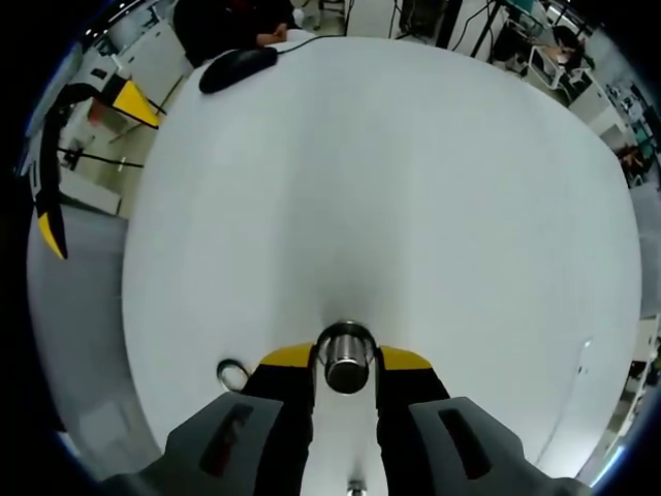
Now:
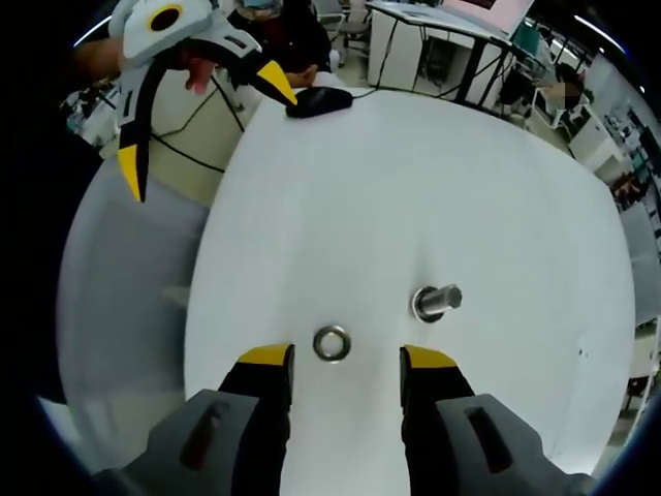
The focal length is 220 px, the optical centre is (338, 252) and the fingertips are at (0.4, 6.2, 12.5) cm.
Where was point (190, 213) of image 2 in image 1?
[113, 229]
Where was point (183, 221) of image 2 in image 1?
[107, 239]
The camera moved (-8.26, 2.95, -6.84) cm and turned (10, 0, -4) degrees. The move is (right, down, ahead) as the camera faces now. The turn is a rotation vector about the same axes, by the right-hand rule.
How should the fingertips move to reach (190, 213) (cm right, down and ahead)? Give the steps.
In image 1: (113, 229)
Lens distortion: too large to triangulate
Depth: about 23.3 cm
Right of the camera: about -19.0 cm
Down from the camera: about -5.1 cm
Offset = (right, down, depth) - fingertips = (-19.0, -5.1, 23.3) - (0.4, 6.2, 12.5) = (-19.4, -11.3, 10.8) cm
Would closing now pinch that exact spot? no
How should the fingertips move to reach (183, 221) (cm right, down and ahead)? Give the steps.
In image 1: (107, 239)
Lens distortion: too large to triangulate
Depth: about 22.5 cm
Right of the camera: about -19.5 cm
Down from the camera: about -3.9 cm
Offset = (right, down, depth) - fingertips = (-19.5, -3.9, 22.5) - (0.4, 6.2, 12.5) = (-19.9, -10.1, 10.0) cm
Would closing now pinch that exact spot? no
